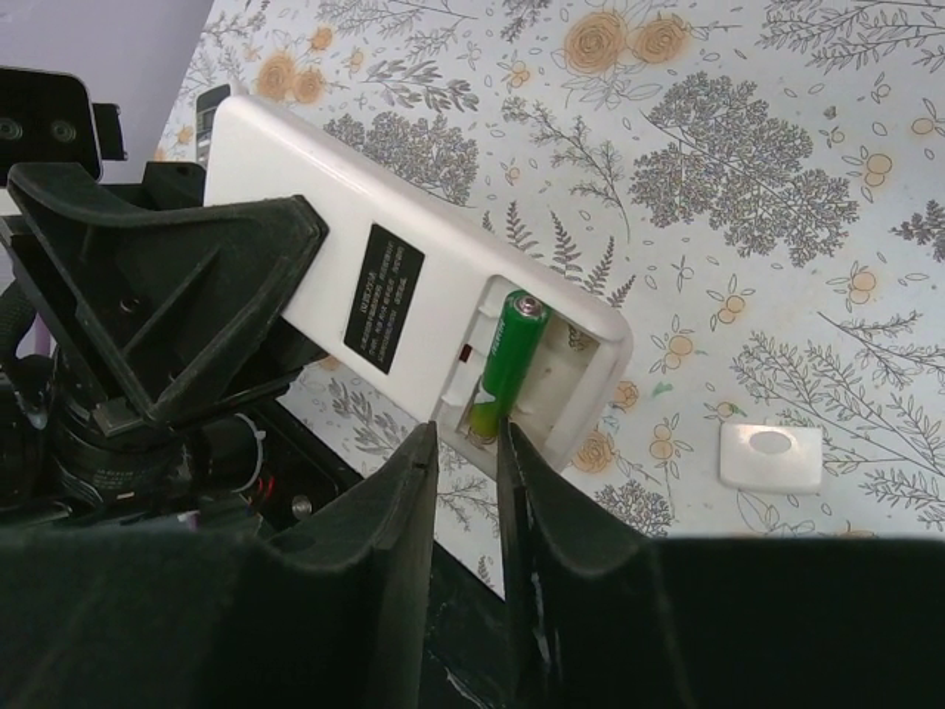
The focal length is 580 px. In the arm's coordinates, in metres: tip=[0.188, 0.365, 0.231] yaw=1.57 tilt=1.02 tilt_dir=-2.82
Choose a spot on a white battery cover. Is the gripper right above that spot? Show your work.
White battery cover: at (770, 457)
Where the gripper would land: (467, 435)
Offset right in the picture ≈ 0.065 m
Offset up in the picture ≈ -0.020 m
Picture right, in the arm's axes = (cos(yaw), sin(yaw)) = (cos(1.57), sin(1.57)) = (0.001, 1.000)
Picture up, in the arm's axes = (-sin(yaw), cos(yaw)) = (-1.000, 0.001)
Move = offset right × picture right + offset up × picture up = 0.065 × (0.001, 1.000) + (-0.020) × (-1.000, 0.001) = (0.020, 0.065) m
New position = tip + move = (0.188, 0.365) + (0.020, 0.065) = (0.208, 0.430) m
Length of the move = √(0.020² + 0.065²) = 0.068 m
Lined up (within 0.02 m)? 0.068 ≥ 0.02, so no
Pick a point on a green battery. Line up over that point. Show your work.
Green battery: at (510, 355)
Where the gripper would land: (467, 435)
Offset right in the picture ≈ 0.018 m
Offset up in the picture ≈ 0.019 m
Picture right, in the arm's axes = (cos(yaw), sin(yaw)) = (cos(1.57), sin(1.57)) = (0.001, 1.000)
Picture up, in the arm's axes = (-sin(yaw), cos(yaw)) = (-1.000, 0.001)
Move = offset right × picture right + offset up × picture up = 0.018 × (0.001, 1.000) + 0.019 × (-1.000, 0.001) = (-0.019, 0.018) m
New position = tip + move = (0.188, 0.365) + (-0.019, 0.018) = (0.169, 0.383) m
Length of the move = √((-0.019)² + 0.018²) = 0.026 m
Lined up already (within 0.02 m)? 0.026 ≥ 0.02, so no
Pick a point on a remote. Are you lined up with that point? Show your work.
Remote: at (303, 172)
Where the gripper would land: (467, 435)
Offset right in the picture ≈ -0.035 m
Offset up in the picture ≈ 0.068 m
Picture right, in the arm's axes = (cos(yaw), sin(yaw)) = (cos(1.57), sin(1.57)) = (0.001, 1.000)
Picture up, in the arm's axes = (-sin(yaw), cos(yaw)) = (-1.000, 0.001)
Move = offset right × picture right + offset up × picture up = -0.035 × (0.001, 1.000) + 0.068 × (-1.000, 0.001) = (-0.068, -0.035) m
New position = tip + move = (0.188, 0.365) + (-0.068, -0.035) = (0.120, 0.330) m
Length of the move = √((-0.068)² + (-0.035)²) = 0.076 m
Lined up (within 0.02 m)? 0.076 ≥ 0.02, so no
